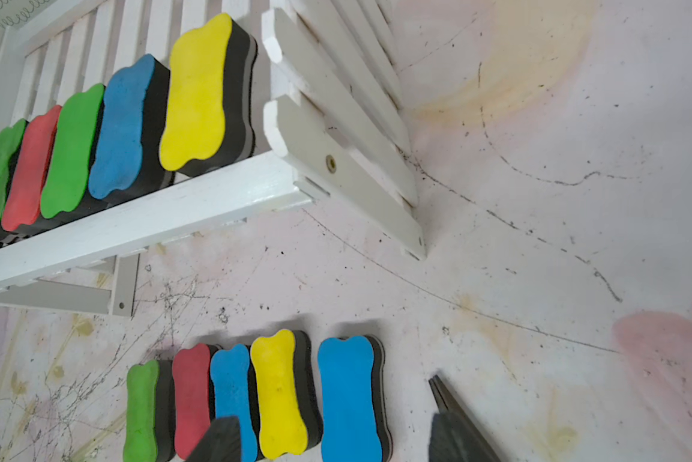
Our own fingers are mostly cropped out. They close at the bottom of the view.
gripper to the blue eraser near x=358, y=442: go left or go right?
right
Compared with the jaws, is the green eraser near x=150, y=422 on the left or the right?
left
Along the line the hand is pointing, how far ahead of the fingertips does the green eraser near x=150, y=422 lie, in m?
0.144
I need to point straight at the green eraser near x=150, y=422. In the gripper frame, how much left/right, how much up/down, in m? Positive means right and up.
(-0.140, -0.189)
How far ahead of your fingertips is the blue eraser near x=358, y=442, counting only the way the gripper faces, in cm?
8.8
